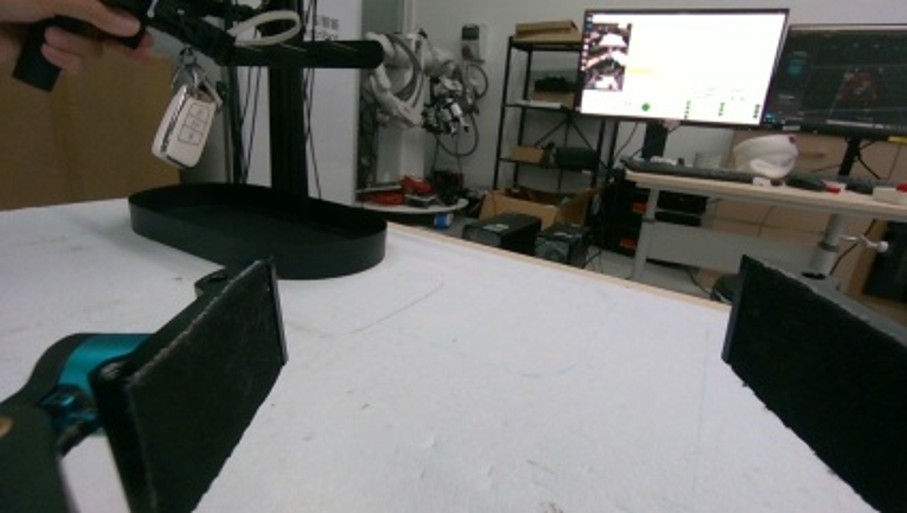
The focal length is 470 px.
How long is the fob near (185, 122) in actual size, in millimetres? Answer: around 78 millimetres
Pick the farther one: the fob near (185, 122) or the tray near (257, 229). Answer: the tray
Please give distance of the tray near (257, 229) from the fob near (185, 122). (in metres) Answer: around 0.150 metres
